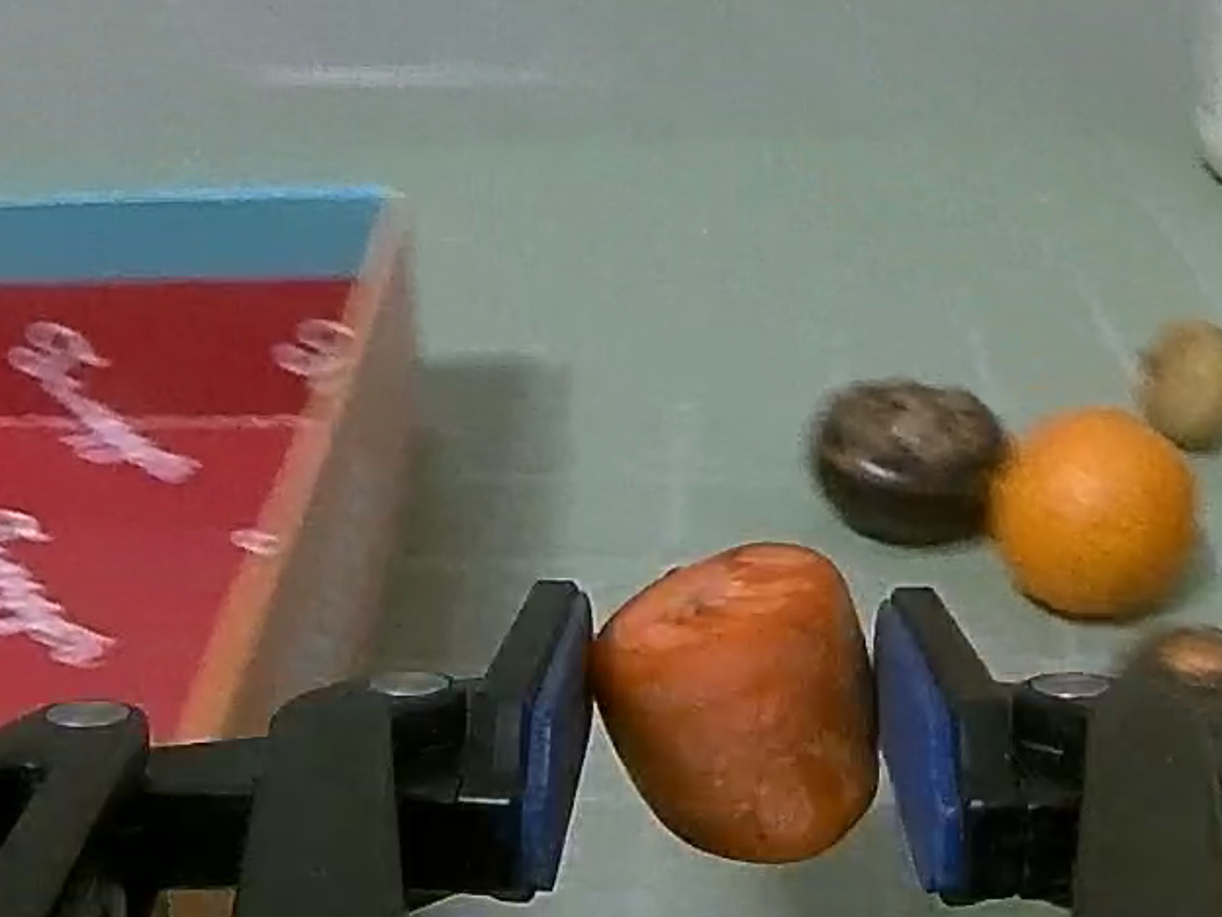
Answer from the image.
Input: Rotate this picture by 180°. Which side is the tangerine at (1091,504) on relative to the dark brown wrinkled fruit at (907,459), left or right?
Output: left
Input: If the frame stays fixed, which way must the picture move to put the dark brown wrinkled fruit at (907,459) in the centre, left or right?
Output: left
